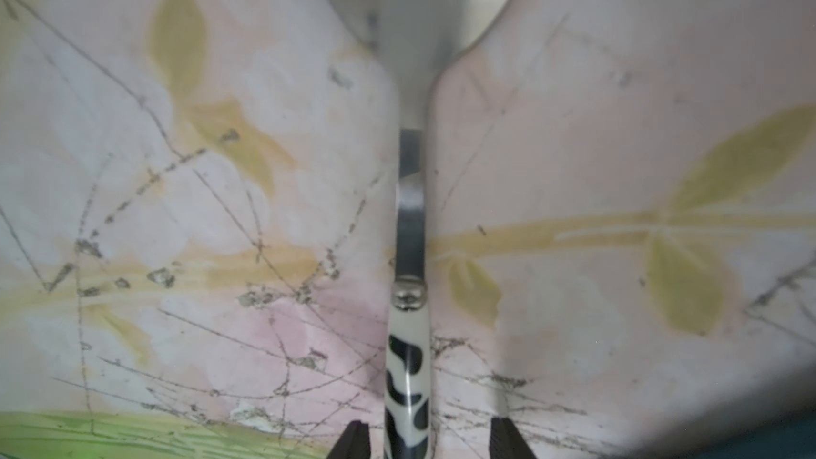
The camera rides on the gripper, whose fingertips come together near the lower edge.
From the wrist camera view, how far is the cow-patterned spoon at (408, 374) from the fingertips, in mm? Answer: 28mm
